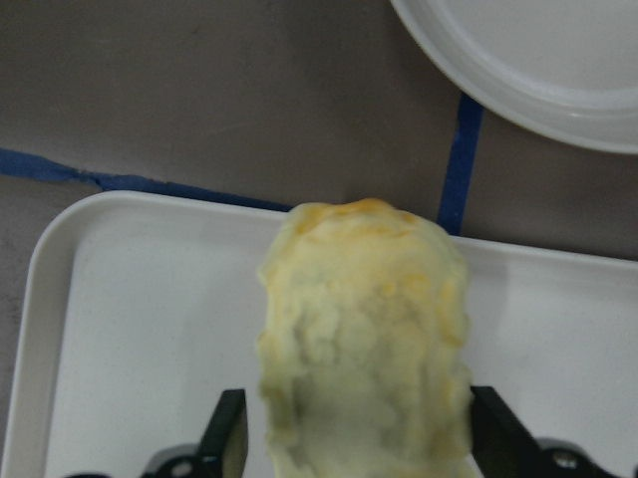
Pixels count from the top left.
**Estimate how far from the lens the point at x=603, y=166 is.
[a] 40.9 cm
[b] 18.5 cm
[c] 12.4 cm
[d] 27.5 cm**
[b]

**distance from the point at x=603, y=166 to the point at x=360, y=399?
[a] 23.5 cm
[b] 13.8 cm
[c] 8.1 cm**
[b]

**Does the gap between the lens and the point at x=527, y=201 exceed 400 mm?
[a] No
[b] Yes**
[a]

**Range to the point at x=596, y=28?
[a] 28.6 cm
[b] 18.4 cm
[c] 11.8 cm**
[b]

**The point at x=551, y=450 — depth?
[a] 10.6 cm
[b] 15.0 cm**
[a]

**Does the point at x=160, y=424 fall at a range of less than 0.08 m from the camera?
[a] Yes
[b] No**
[b]

